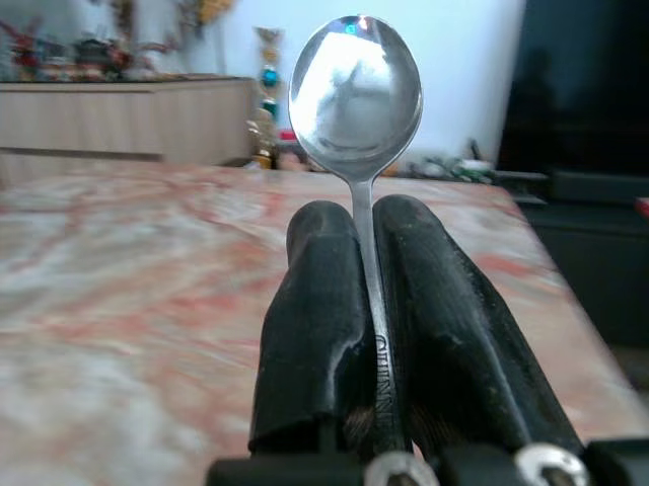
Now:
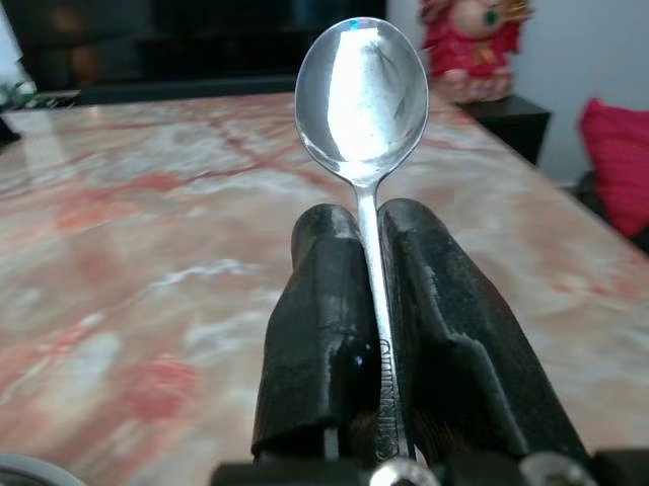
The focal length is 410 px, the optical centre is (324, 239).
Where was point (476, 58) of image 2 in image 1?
out of view
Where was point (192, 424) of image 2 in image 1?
out of view
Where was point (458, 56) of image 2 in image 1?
out of view
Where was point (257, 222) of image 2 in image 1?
out of view
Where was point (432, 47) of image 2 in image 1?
out of view
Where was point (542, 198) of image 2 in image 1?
out of view
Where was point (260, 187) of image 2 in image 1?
out of view
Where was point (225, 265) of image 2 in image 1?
out of view
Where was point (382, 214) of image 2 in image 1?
on the gripper
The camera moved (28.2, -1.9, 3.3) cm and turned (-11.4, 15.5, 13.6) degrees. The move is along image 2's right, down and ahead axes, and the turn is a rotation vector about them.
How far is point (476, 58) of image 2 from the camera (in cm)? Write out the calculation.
In image 1: out of view, so can't triangulate
Depth ≈ 120.7 cm
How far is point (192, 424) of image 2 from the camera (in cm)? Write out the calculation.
In image 1: out of view, so can't triangulate
Depth ≈ 20.4 cm
